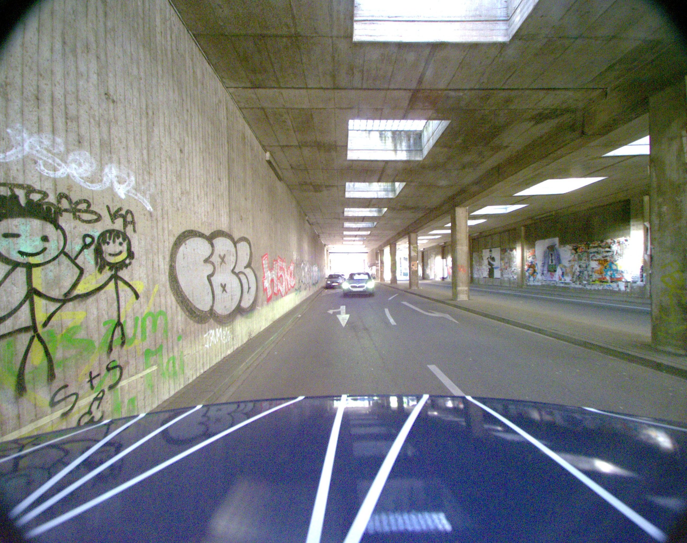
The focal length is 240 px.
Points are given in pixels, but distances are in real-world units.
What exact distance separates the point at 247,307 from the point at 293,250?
5456mm

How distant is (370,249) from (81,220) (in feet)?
123

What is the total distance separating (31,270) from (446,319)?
8.35 metres

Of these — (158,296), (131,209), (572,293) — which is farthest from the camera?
(572,293)

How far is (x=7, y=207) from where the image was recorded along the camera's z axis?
1.54 metres

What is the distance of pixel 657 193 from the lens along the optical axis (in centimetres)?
376

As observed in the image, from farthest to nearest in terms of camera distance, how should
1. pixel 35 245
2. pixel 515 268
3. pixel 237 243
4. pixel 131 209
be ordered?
pixel 515 268
pixel 237 243
pixel 131 209
pixel 35 245

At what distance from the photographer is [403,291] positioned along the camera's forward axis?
56.7 feet

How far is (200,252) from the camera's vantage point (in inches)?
145

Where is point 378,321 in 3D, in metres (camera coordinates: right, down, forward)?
(1.11, 1.56, 8.00)

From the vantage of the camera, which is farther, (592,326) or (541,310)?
(541,310)

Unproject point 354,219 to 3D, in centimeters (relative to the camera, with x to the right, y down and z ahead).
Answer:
(60, -344, 1526)

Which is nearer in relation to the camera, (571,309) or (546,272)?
(571,309)

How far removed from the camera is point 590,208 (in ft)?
41.7

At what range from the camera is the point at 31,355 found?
1664 millimetres

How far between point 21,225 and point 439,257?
35.4 metres

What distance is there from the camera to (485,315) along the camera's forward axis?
7.65 m

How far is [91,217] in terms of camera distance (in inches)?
81.4

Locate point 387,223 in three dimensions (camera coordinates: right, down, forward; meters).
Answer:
(2.91, -3.46, 16.36)

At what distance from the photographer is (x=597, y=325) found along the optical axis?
21.2ft

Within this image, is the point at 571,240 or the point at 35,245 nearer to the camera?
the point at 35,245

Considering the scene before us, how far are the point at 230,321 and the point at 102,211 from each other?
9.06 ft

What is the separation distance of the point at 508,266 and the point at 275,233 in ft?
63.7
